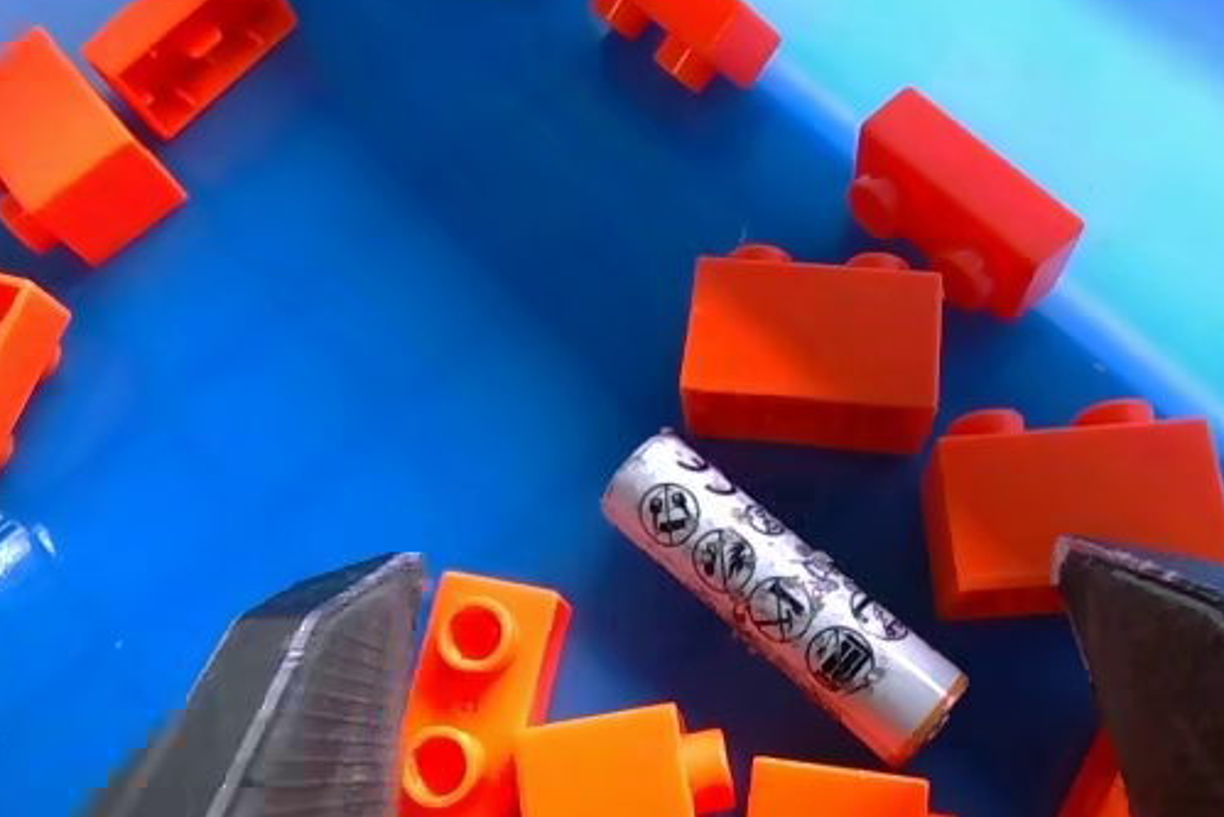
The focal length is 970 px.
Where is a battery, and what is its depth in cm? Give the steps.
Position in the image: (791, 604)
Edges: (625, 461), (936, 728)
Size in the image = sqrt((936 - 625)**2 + (728 - 461)**2) = 410 px
Real size ~ 4.8 cm
Depth = focal length * real size / size in the image = 970 * 4.8 / 410 = 11.4 cm
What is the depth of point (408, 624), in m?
0.097
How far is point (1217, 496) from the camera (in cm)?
11.2
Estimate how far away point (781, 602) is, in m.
0.113
